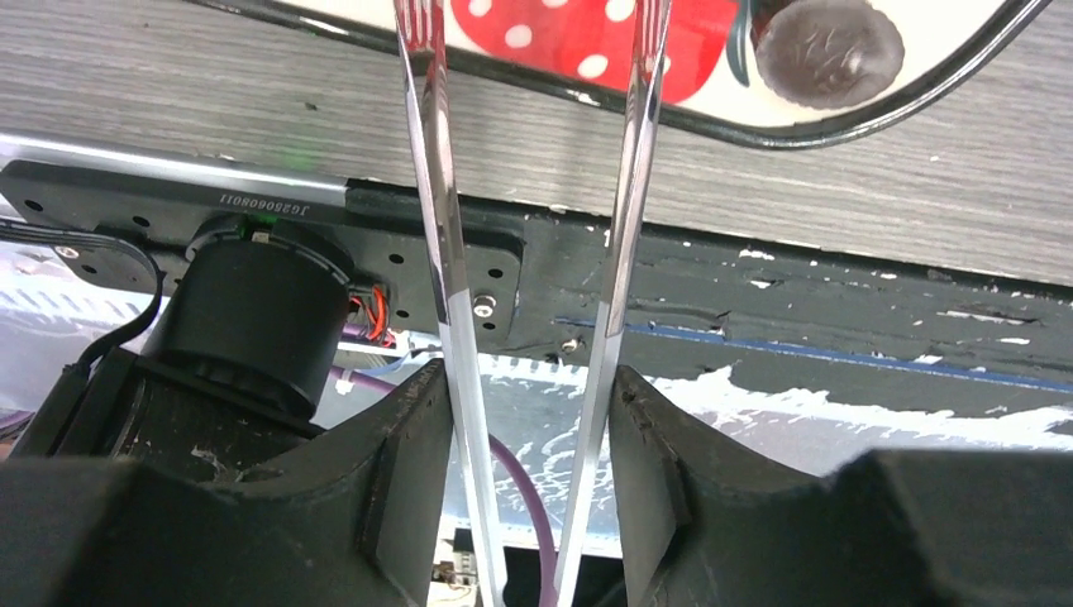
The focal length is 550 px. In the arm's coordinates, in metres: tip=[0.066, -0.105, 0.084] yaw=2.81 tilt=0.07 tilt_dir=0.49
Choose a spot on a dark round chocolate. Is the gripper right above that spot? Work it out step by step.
Dark round chocolate: at (829, 44)
Going straight down, the gripper lands at: (539, 184)
Offset right in the image ≈ 0.068 m
Offset up in the image ≈ 0.066 m
Image right, in the arm's axes = (cos(yaw), sin(yaw)) = (cos(2.81), sin(2.81)) = (-0.946, 0.326)
Image up, in the arm's axes = (-sin(yaw), cos(yaw)) = (-0.326, -0.946)
Move = offset right · image right + offset up · image up = 0.068 · (-0.946, 0.326) + 0.066 · (-0.326, -0.946) = (-0.086, -0.040) m
New position = tip + move = (0.066, -0.105) + (-0.086, -0.040) = (-0.020, -0.145) m
Length of the move = √((-0.086)² + (-0.040)²) = 0.095 m
Lined up (within 0.02 m)? 0.095 ≥ 0.02, so no
